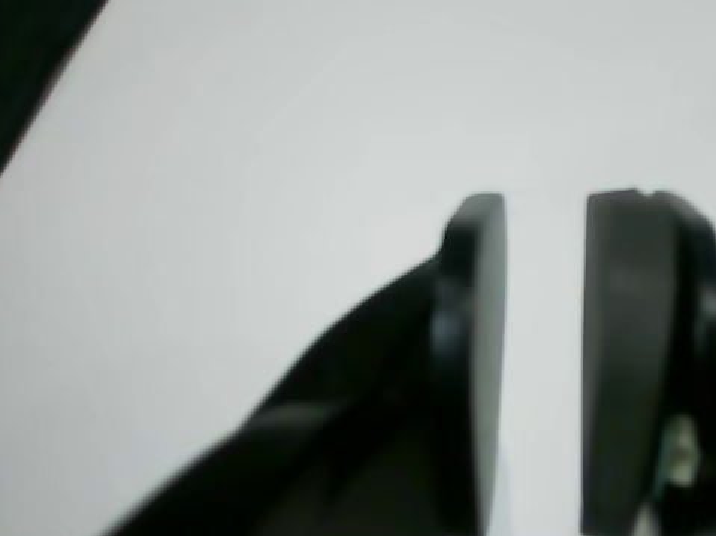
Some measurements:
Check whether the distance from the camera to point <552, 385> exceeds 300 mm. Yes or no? no
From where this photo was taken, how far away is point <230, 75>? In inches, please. 9.9 in
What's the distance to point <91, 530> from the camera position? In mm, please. 208 mm
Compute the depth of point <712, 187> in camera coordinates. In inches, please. 7.5 in
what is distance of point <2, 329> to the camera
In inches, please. 9.4 in
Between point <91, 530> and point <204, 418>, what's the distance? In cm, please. 3.5 cm
